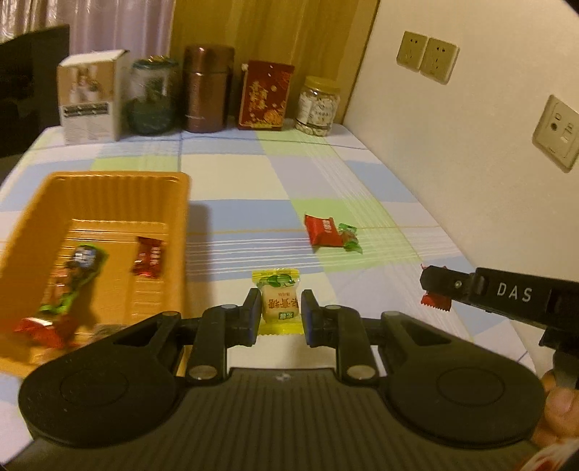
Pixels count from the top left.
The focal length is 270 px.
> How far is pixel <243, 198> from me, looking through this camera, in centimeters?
40.9 cm
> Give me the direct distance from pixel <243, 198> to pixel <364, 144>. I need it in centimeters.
43.4 cm
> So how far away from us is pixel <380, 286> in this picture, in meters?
0.330 m
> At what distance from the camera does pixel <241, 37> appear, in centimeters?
51.1 cm
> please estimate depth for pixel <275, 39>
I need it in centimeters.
53.7 cm
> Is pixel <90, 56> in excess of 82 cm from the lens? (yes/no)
no
